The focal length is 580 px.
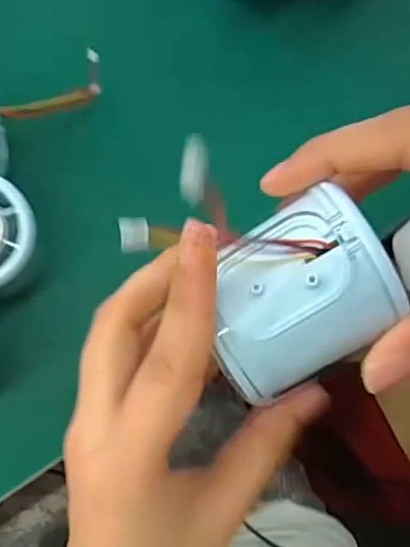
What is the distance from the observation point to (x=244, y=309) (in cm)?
17.6

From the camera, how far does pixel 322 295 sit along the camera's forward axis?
17.4 cm

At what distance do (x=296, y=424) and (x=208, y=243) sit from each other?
0.271 feet

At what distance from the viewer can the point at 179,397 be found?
0.556 ft

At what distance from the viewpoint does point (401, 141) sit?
170 millimetres

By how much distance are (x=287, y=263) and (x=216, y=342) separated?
0.104 ft

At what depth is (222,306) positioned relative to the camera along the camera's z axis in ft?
0.575

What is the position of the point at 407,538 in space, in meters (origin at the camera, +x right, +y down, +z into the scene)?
(0.183, 0.240, 0.496)

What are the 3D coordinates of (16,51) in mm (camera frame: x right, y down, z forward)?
(-128, -145, 409)

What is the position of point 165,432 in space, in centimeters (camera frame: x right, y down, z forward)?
(-1.2, 4.9, 17.1)

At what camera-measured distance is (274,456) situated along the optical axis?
203 mm

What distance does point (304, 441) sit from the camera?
0.573 metres

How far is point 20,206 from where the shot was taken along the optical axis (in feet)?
0.908

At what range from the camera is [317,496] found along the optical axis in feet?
1.833

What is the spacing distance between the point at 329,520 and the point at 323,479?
7.4 centimetres

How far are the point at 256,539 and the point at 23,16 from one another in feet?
1.367
